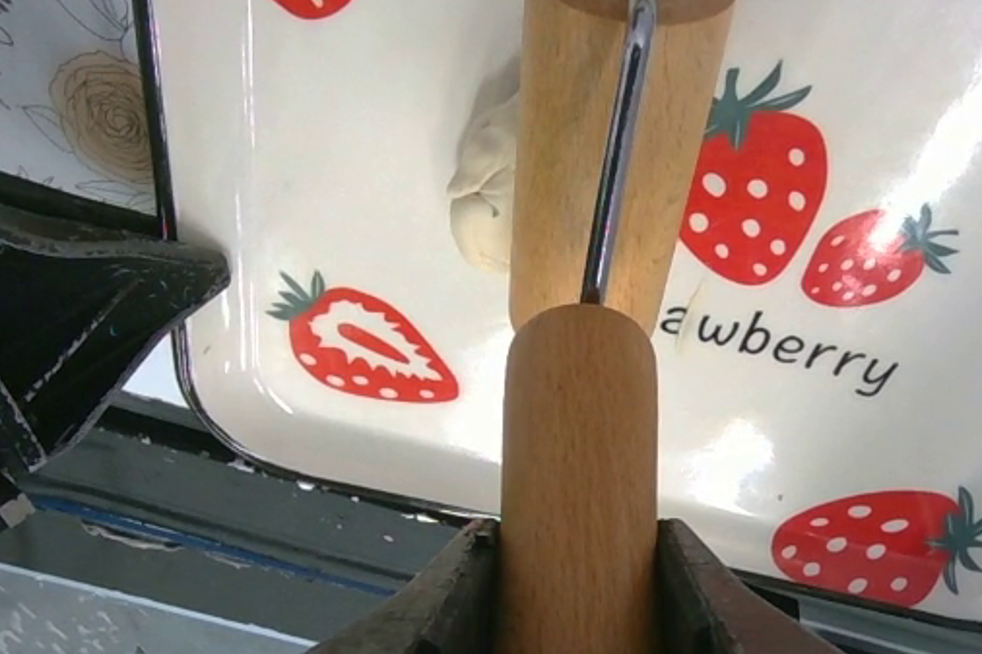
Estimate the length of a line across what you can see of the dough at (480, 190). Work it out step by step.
Physical span ~ 4.4 cm
Opposite edges: (477, 265), (485, 112)
Span in the image = sqrt((485 - 477)**2 + (265 - 112)**2) = 153 px
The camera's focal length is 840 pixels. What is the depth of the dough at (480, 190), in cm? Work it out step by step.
Depth = focal length * physical span / span in the image = 840 * 4.4 / 153 = 24.2 cm
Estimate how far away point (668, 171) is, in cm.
17.8
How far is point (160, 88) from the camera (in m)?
0.222
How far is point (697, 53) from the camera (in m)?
0.163
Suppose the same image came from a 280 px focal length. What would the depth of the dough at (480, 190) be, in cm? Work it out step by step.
Depth = focal length * physical span / span in the image = 280 * 4.4 / 153 = 8.1 cm
